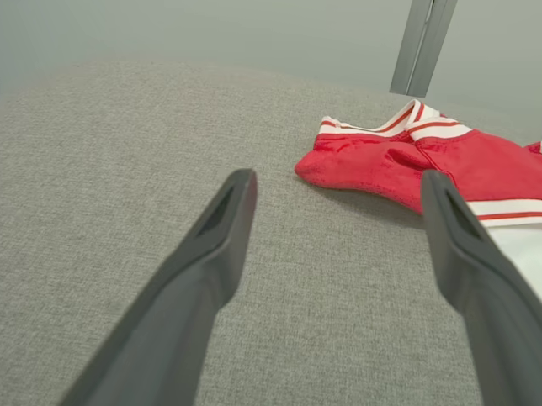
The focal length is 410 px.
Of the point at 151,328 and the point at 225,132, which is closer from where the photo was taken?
the point at 151,328

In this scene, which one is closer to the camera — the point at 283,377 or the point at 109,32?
the point at 283,377

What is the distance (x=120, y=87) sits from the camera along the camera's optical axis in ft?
1.313

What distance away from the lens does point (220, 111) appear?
1.205 feet

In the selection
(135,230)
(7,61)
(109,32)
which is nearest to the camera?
(135,230)

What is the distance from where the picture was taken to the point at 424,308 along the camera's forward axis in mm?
222

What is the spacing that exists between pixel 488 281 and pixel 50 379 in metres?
0.189

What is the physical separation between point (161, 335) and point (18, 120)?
34.7 centimetres

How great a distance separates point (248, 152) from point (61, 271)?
0.147 metres

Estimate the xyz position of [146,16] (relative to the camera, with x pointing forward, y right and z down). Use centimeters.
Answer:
(75.9, -23.0, -34.5)

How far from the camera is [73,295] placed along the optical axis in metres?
0.222

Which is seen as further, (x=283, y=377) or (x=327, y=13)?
(x=327, y=13)

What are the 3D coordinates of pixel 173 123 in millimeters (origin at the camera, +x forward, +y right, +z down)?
(348, -80, -67)

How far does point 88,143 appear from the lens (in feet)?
1.052

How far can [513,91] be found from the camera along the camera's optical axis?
2.336 feet

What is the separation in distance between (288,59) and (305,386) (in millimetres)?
668

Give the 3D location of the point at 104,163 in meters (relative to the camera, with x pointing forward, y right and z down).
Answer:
(0.301, -0.115, -0.028)

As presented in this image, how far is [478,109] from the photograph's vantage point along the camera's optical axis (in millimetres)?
440

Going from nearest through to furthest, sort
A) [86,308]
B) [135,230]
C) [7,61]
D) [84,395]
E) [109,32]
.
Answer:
[84,395] < [86,308] < [135,230] < [109,32] < [7,61]

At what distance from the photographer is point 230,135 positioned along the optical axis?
33.5 cm

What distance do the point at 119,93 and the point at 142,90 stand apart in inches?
0.81

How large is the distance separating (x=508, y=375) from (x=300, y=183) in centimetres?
23.6

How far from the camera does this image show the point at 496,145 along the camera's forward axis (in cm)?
29.1
